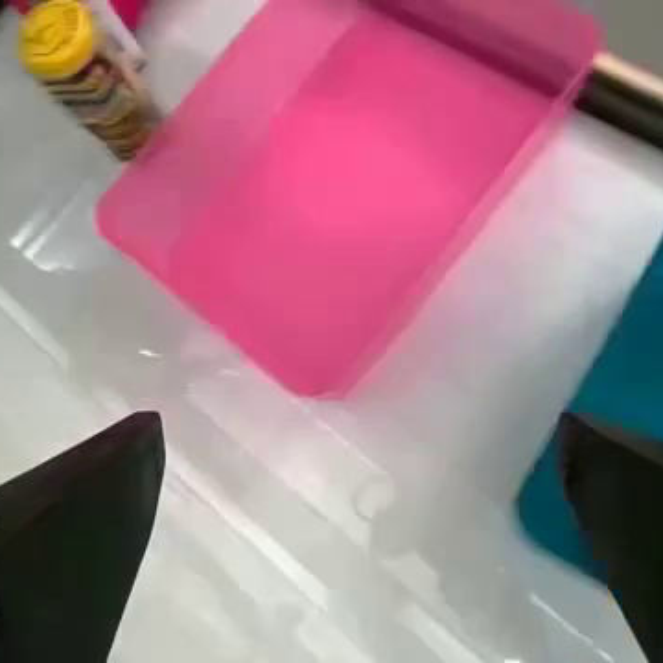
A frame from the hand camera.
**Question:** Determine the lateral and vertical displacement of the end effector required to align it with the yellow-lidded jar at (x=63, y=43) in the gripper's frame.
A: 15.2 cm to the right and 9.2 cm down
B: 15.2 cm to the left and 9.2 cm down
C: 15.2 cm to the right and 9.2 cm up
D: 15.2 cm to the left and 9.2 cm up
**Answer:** D: 15.2 cm to the left and 9.2 cm up

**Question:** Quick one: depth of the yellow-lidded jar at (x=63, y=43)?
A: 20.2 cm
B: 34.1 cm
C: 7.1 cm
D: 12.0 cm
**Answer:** B: 34.1 cm

